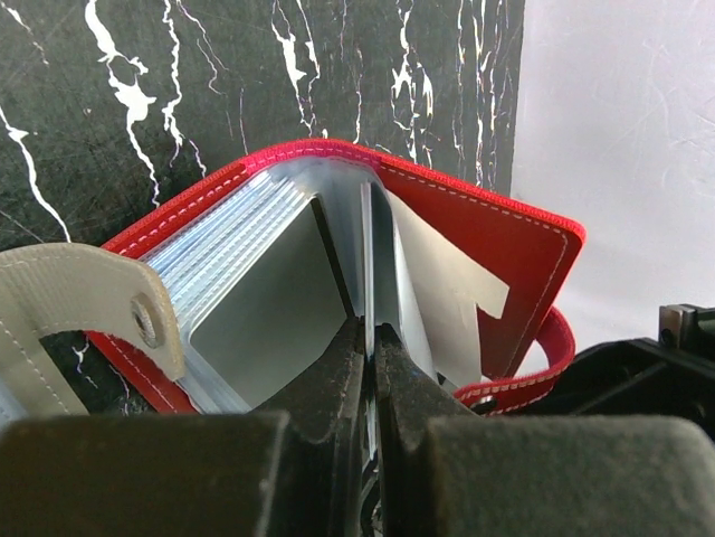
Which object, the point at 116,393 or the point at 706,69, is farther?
the point at 706,69

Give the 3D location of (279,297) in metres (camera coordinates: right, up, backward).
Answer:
(-0.023, -0.009, -0.146)

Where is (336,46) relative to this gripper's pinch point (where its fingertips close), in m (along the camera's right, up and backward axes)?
(-0.012, 0.107, -0.043)

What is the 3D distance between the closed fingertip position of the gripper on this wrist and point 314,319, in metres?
0.02

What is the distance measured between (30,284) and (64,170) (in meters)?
0.03

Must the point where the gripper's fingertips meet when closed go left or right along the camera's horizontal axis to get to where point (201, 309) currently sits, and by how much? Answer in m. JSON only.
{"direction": "left", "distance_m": 0.044}

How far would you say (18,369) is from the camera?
4.13 inches

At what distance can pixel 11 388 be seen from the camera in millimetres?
105

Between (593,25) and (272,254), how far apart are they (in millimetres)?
424

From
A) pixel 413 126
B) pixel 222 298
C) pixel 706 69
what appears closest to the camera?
pixel 222 298

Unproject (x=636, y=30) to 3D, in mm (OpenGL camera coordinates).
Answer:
(243, 206, -408)

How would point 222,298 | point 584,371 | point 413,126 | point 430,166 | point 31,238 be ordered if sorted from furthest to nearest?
point 430,166 → point 413,126 → point 584,371 → point 222,298 → point 31,238

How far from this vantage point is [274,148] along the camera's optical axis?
0.459ft

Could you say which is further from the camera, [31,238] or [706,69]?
[706,69]

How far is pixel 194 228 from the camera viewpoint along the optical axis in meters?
0.13

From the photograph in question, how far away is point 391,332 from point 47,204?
0.09 metres

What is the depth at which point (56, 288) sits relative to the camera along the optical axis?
0.10 m

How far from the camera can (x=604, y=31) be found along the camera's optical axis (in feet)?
1.37

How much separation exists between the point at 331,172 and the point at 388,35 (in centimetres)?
11.7

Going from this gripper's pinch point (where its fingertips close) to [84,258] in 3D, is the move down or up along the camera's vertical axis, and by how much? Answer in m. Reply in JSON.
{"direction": "up", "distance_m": 0.021}

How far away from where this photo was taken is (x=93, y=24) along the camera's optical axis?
0.11 m

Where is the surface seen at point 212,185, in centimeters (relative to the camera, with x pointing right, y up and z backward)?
(-3.9, 2.2, -13.2)

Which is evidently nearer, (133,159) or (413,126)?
(133,159)

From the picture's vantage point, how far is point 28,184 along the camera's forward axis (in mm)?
105

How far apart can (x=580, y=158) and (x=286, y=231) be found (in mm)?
441

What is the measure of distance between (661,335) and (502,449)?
16.0cm

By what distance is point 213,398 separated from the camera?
14.0 centimetres
